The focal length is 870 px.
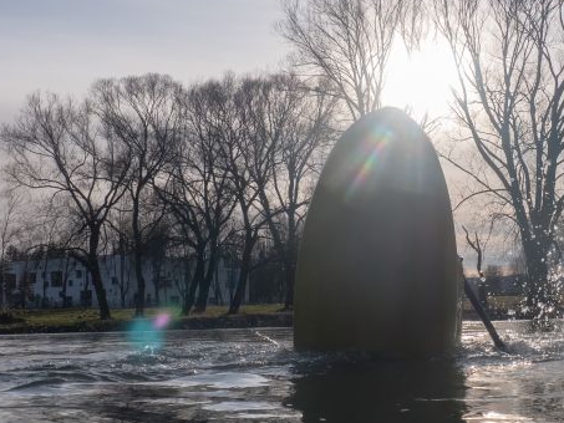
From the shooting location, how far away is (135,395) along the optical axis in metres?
7.98

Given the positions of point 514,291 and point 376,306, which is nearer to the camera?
point 376,306

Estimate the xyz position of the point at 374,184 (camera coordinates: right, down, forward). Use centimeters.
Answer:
(115, -33, 1083)

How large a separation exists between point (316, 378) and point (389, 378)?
2.39 feet

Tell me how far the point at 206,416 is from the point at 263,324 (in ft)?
83.2

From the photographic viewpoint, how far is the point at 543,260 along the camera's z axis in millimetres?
33461

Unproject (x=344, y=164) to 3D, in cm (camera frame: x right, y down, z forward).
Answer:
(80, -60, 1116)

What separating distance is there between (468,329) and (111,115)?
3068cm

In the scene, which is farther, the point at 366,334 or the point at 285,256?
the point at 285,256

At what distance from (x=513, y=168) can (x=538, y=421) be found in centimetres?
2997

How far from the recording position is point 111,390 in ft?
27.7

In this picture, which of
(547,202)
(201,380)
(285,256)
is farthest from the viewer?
(285,256)

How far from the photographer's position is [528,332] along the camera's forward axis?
60.2ft

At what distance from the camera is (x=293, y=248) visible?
47743 millimetres

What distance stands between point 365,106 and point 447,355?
26.6m

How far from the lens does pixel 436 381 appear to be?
27.9ft

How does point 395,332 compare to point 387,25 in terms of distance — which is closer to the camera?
point 395,332

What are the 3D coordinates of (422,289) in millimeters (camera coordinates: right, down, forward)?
(1730, 957, 10682)

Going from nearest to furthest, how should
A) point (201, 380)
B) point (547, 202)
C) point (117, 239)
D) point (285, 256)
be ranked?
1. point (201, 380)
2. point (547, 202)
3. point (285, 256)
4. point (117, 239)

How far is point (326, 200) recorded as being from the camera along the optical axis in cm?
1104

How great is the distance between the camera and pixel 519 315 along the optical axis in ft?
102

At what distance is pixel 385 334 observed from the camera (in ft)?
34.8

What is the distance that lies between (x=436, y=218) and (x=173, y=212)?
136 feet
